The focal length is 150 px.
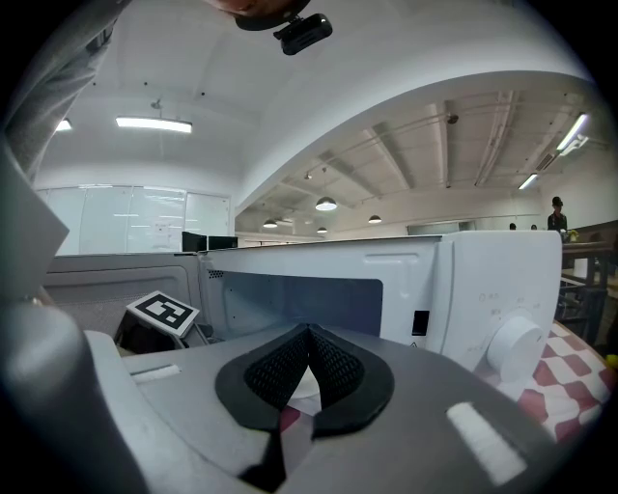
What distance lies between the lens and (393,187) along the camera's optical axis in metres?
4.291

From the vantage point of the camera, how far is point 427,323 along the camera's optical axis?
87 millimetres

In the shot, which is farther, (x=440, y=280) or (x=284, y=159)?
(x=284, y=159)

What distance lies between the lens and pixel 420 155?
110.44 inches

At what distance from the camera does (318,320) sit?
1.368ft

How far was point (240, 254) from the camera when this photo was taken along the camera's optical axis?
18.4 cm

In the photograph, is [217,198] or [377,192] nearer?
[217,198]

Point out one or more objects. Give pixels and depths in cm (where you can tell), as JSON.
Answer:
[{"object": "microwave", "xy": [386, 281], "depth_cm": 10.4}, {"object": "control knob", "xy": [512, 346]}]

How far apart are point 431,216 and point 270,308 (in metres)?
5.387

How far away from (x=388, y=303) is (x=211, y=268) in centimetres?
26.6

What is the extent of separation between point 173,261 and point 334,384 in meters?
0.282

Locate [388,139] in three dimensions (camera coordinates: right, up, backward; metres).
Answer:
(1.767, 2.477, -2.568)

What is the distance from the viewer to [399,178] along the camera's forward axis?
3.805m

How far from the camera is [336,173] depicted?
3.608 m

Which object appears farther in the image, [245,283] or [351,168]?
[351,168]

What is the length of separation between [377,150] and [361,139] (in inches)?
22.21

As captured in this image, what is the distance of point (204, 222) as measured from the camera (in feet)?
8.359

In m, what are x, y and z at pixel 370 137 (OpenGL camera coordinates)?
(1.296, 2.409, -2.534)
